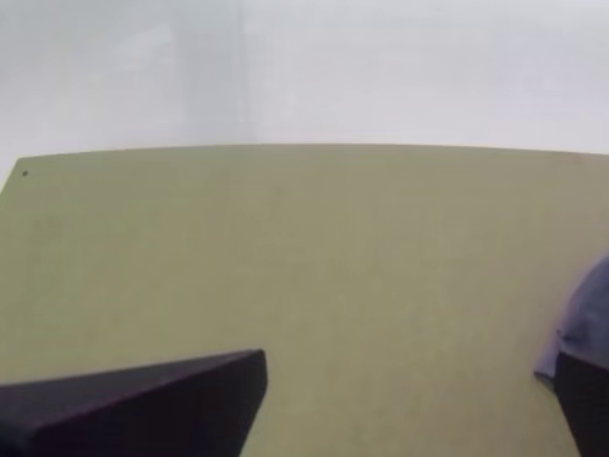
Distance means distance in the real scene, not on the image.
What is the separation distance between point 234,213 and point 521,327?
0.250 metres

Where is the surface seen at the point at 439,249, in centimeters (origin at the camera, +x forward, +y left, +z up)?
(38.4, -10.8, -1.7)

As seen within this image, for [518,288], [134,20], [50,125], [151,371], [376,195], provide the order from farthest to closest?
[50,125], [134,20], [376,195], [518,288], [151,371]

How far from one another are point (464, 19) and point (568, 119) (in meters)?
0.212

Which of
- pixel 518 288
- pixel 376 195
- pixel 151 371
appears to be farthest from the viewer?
pixel 376 195

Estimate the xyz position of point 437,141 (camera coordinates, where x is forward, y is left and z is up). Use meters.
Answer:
(0.603, -0.168, 0.113)

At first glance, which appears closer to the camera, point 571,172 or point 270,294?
point 270,294

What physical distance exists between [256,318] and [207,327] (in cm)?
3.6

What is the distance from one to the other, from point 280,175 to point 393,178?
4.07 inches

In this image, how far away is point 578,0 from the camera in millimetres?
442

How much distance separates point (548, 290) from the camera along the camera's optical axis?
1.154 feet

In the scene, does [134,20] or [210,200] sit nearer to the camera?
[210,200]

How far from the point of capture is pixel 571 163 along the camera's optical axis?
17.69 inches

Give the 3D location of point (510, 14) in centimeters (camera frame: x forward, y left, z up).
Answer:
(46.7, -21.6, 23.9)

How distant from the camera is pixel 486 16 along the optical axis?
47.2cm

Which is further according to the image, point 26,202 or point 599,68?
point 599,68

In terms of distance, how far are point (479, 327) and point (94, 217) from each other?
0.341 m

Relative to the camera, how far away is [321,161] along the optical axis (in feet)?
1.500

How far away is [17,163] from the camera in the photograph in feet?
1.580

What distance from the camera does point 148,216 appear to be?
419 mm

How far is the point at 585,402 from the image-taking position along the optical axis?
0.083m

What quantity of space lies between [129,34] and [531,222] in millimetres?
472

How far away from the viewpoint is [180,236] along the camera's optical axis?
0.402 m
